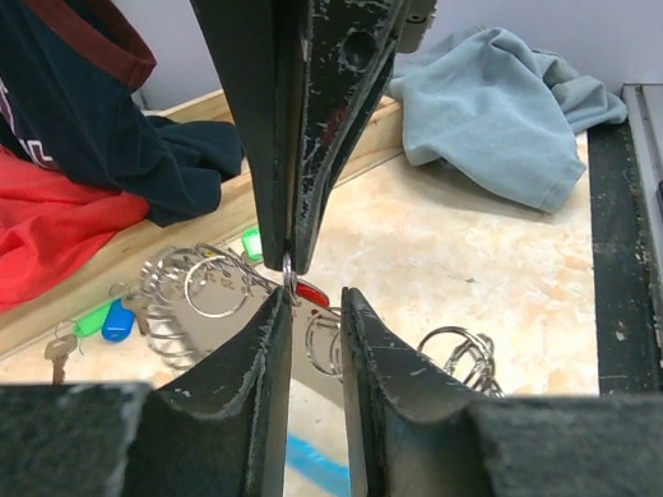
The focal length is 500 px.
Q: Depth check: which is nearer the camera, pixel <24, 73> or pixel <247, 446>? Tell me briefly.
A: Pixel <247, 446>, it seems.
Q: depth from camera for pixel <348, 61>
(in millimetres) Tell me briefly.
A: That's 109 millimetres.
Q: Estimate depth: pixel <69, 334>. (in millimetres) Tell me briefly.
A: Somewhere near 393 millimetres.
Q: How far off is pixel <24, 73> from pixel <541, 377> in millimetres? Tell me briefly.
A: Best guess: 380 millimetres.
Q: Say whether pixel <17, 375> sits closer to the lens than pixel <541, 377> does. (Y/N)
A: N
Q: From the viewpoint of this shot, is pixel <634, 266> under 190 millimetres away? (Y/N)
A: N
